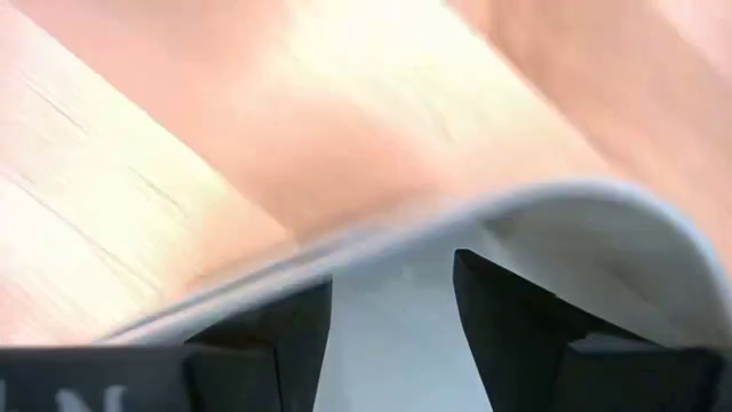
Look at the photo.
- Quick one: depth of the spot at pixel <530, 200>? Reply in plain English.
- Along the camera's viewing axis, the spot at pixel <530, 200> is 12.5 centimeters out.
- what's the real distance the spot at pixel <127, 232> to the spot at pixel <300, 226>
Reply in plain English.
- Measured point to point, the spot at pixel <127, 232> and the spot at pixel <300, 226> are 5.8 centimeters apart.
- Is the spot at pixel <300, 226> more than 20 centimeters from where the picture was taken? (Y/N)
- N
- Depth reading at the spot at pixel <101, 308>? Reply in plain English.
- From the viewpoint of this photo, the spot at pixel <101, 308> is 12.3 centimeters away.
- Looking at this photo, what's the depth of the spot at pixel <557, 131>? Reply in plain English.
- From where the picture was taken, the spot at pixel <557, 131> is about 12.3 centimeters away.
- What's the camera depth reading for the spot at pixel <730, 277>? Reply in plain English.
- In camera coordinates, the spot at pixel <730, 277> has a depth of 12.8 centimeters.
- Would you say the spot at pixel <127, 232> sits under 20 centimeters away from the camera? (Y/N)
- Y
